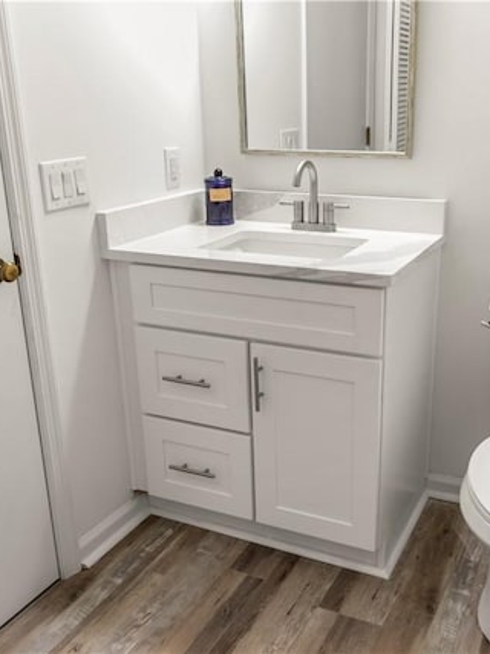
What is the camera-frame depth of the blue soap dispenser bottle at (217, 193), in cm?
226.4
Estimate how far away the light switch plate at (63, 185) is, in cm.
179.0
